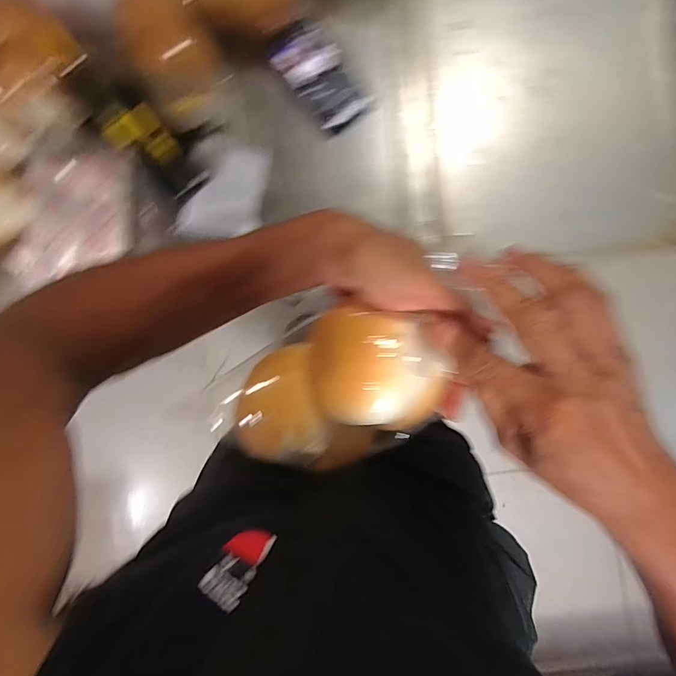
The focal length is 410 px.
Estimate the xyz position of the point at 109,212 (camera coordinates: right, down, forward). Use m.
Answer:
(-0.337, -0.184, 0.600)

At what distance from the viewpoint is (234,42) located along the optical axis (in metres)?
0.572

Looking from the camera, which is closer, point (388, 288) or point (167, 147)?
point (388, 288)

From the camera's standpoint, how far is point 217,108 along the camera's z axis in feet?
1.901

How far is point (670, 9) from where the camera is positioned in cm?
55.5

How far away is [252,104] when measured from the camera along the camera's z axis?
1.927 feet

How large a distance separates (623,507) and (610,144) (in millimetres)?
595

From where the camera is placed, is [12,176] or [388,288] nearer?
[388,288]

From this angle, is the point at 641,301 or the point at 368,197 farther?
the point at 641,301

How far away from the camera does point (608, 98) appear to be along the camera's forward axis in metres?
0.585

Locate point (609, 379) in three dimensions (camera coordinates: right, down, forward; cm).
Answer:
(14.0, 2.2, 20.9)

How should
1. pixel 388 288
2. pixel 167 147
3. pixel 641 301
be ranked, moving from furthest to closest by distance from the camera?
pixel 641 301 > pixel 167 147 > pixel 388 288

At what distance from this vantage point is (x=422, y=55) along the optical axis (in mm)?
581

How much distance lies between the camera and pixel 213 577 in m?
0.182

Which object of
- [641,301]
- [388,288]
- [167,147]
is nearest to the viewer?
[388,288]

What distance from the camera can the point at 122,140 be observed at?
18.91 inches

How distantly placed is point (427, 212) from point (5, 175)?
61.4 centimetres

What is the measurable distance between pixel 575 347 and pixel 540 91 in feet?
1.791

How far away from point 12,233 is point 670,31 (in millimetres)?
985

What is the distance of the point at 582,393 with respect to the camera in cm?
20.2

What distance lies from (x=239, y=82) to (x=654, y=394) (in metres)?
1.575

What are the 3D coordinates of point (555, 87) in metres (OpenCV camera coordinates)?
(0.312, -0.359, 0.582)

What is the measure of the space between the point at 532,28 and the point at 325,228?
1.847 feet
